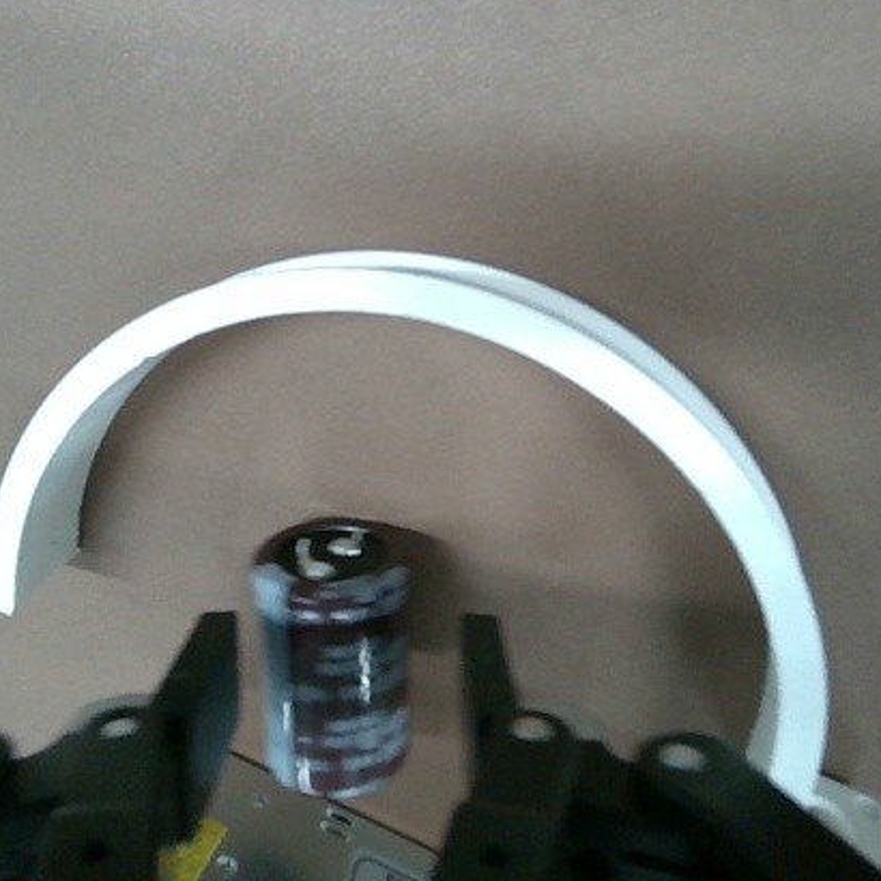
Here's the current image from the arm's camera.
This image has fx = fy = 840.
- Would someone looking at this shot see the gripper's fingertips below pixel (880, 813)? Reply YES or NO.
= NO
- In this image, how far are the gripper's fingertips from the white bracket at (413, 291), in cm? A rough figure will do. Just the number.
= 8
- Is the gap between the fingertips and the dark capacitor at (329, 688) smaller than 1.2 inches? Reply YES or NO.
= YES
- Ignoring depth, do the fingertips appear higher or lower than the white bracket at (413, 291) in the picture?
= lower
